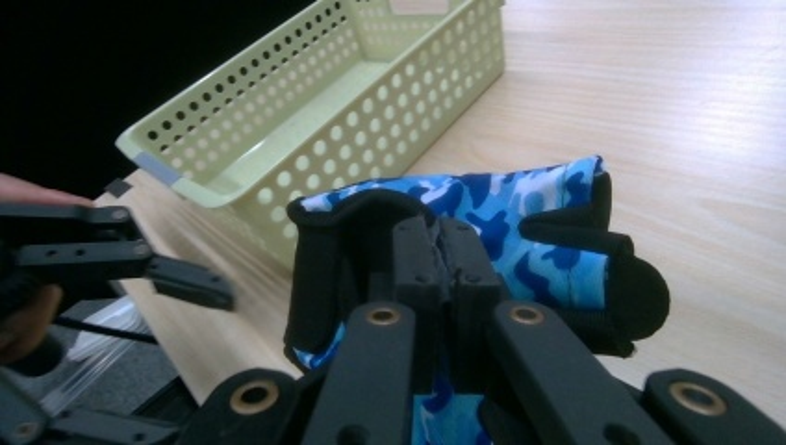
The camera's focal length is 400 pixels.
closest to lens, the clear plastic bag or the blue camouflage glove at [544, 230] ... The blue camouflage glove.
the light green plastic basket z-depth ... 44.5 cm.
